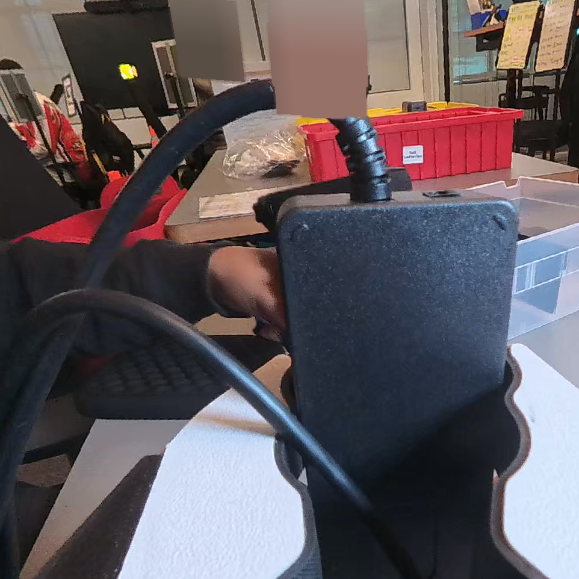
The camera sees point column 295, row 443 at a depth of 0.10 m.
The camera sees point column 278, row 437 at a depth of 0.10 m.
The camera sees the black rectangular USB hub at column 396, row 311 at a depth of 0.10 m.
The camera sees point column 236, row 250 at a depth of 0.45 m.
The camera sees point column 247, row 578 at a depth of 0.06 m.
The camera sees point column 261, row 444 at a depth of 0.09 m.
